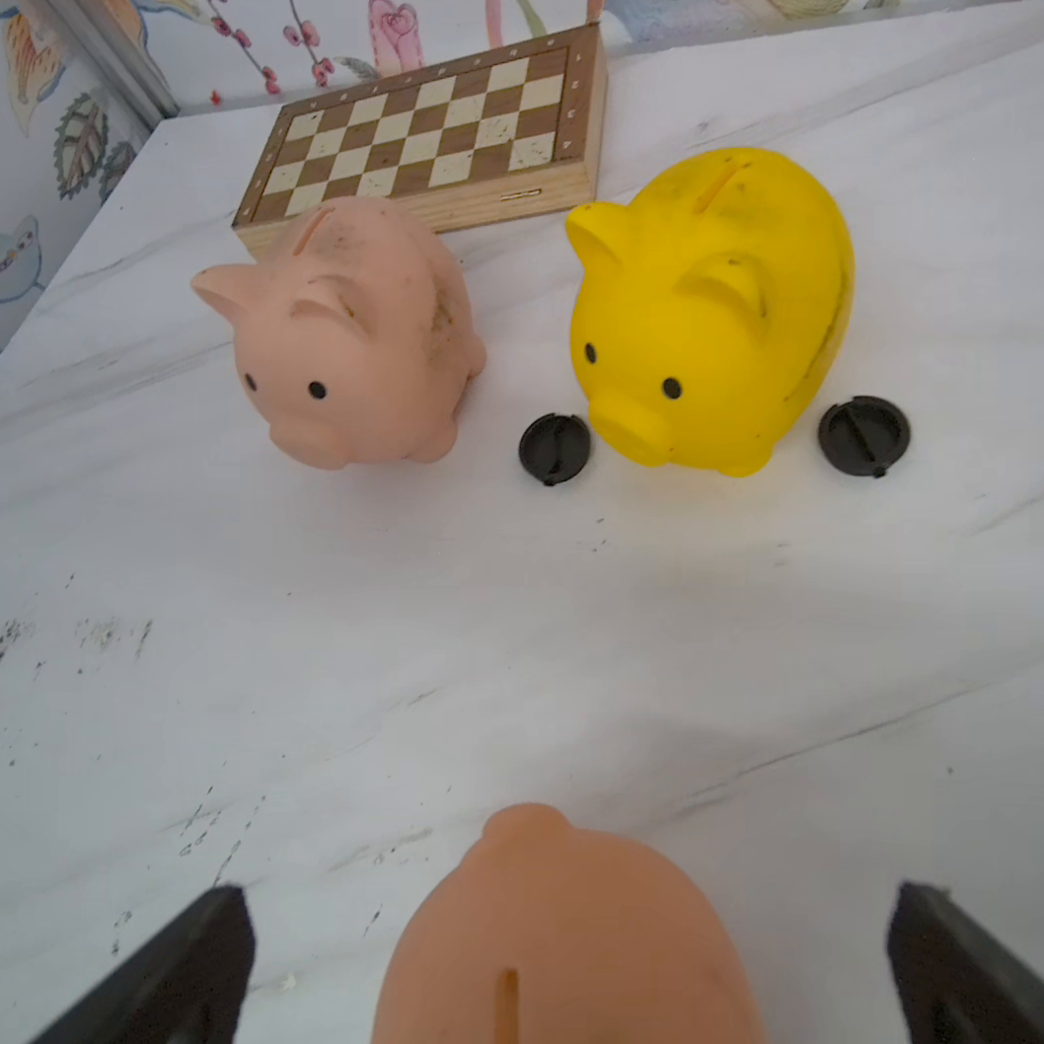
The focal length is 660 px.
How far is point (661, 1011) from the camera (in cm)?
13.8
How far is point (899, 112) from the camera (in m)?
0.361
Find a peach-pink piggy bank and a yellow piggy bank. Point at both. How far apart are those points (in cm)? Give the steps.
Peach-pink piggy bank: at (360, 353), depth: about 27.0 cm
Yellow piggy bank: at (721, 267), depth: about 20.7 cm
Gap across the image: about 13.2 cm
Depth gap = 27.0 - 20.7 = 6.3 cm
Distance = sqrt(gap across the image^2 + depth gap^2) = sqrt(13.2^2 + 6.3^2) = 14.6 cm
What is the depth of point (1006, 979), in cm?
7.4
